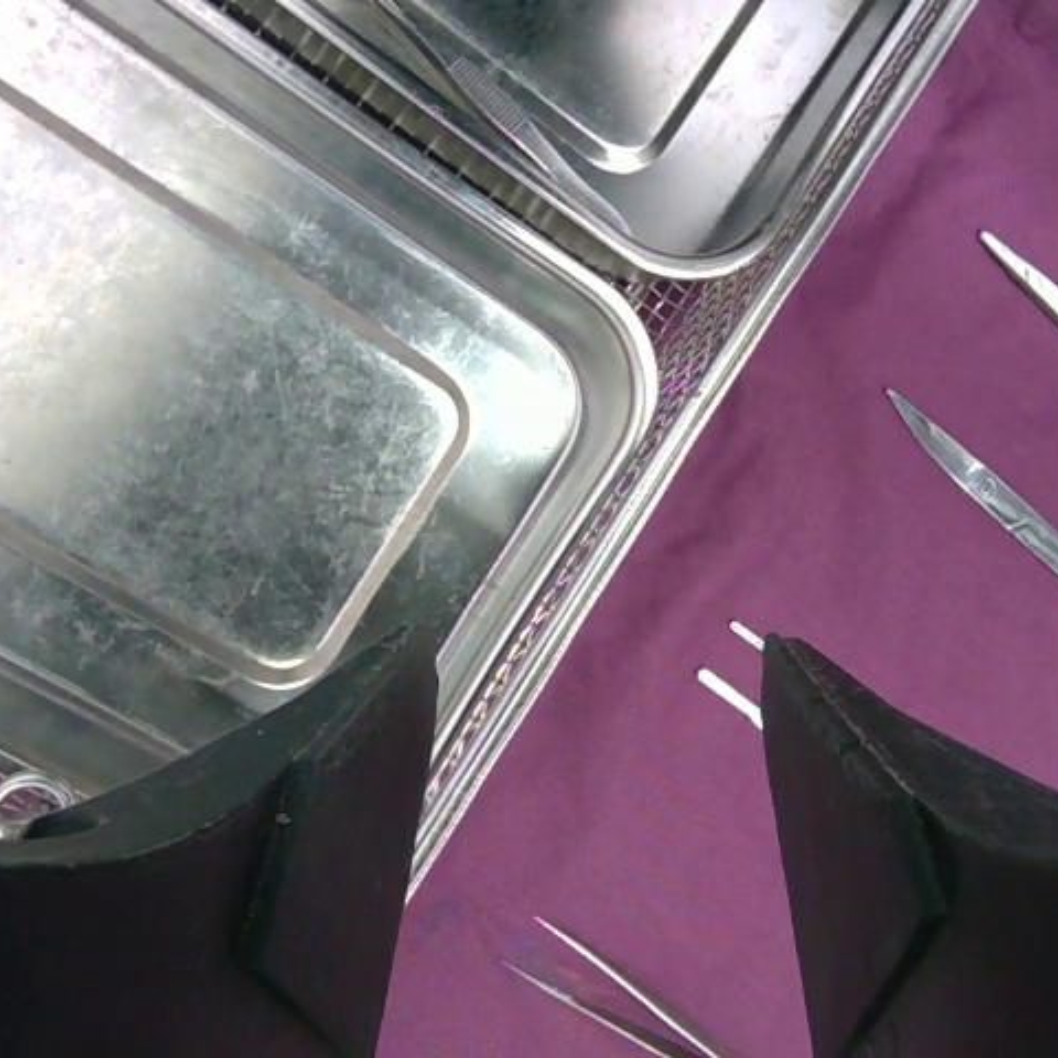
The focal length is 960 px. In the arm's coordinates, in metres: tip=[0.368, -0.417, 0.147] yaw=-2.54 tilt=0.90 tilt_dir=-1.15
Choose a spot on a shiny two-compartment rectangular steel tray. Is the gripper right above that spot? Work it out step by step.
Shiny two-compartment rectangular steel tray: pixel (166, 402)
Spot straight below the gripper: (534, 617)
Offset right in the picture ~ -0.087 m
Offset up in the picture ~ 0.052 m
Picture right, in the arm's axes = (cos(yaw), sin(yaw)) = (cos(-2.54), sin(-2.54)) = (-0.824, -0.566)
Picture up, in the arm's axes = (-sin(yaw), cos(yaw)) = (0.566, -0.824)
Move = offset right * picture right + offset up * picture up = -0.087 * (-0.824, -0.566) + 0.052 * (0.566, -0.824) = (0.101, 0.006) m
New position = tip + move = (0.368, -0.417) + (0.101, 0.006) = (0.469, -0.411) m
Length of the move = sqrt(0.101**2 + 0.006**2) = 0.101 m
Lined up (within 0.02 m)? 0.101 >= 0.02, so no
